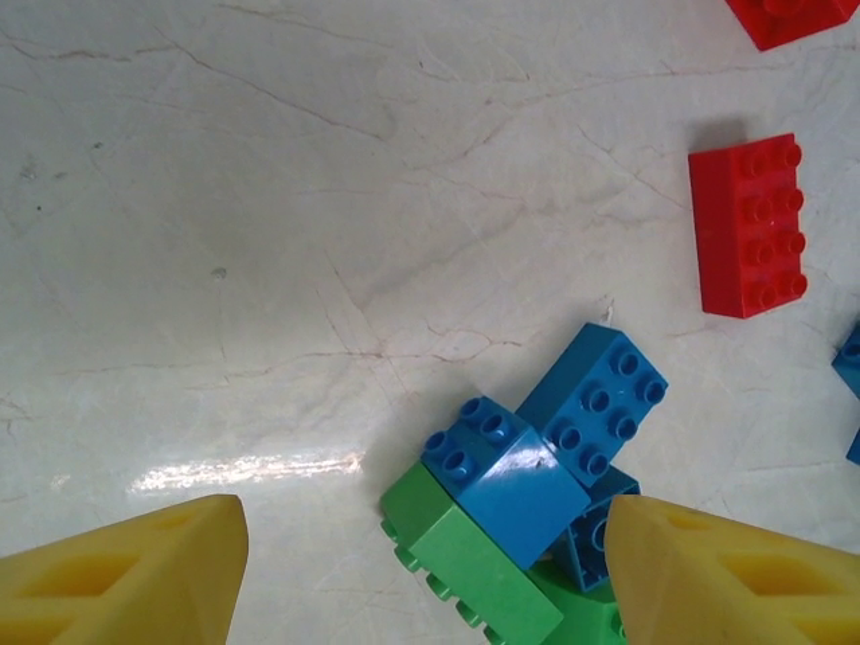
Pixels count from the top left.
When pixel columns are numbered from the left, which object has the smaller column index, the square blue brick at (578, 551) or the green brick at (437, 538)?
the green brick

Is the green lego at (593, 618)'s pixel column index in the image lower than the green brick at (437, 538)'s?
no

